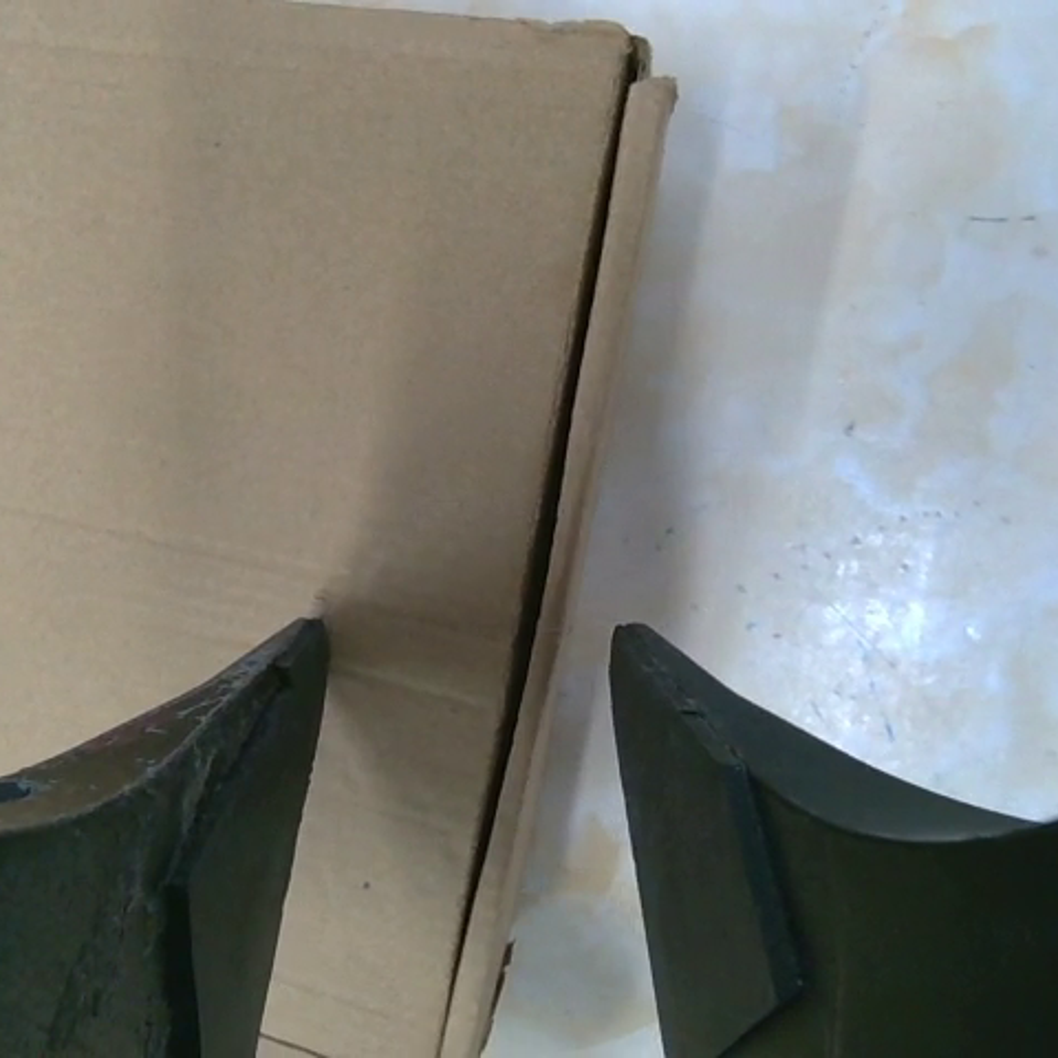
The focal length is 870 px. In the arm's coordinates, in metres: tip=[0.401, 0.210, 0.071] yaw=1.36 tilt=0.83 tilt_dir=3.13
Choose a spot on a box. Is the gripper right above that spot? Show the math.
Box: at (201, 320)
Going straight down, the gripper lands at: (456, 652)
Gap right in the picture ≈ -0.045 m
Gap up in the picture ≈ 0.058 m
Picture right, in the arm's axes = (cos(yaw), sin(yaw)) = (cos(1.36), sin(1.36)) = (0.209, 0.978)
Picture up, in the arm's axes = (-sin(yaw), cos(yaw)) = (-0.978, 0.209)
Move = gap right × picture right + gap up × picture up = -0.045 × (0.209, 0.978) + 0.058 × (-0.978, 0.209) = (-0.066, -0.032) m
Target = tip + move = (0.401, 0.210) + (-0.066, -0.032) = (0.335, 0.178) m
Length of the move = √((-0.066)² + (-0.032)²) = 0.073 m
Lined up (within 0.02 m)? 0.073 ≥ 0.02, so no
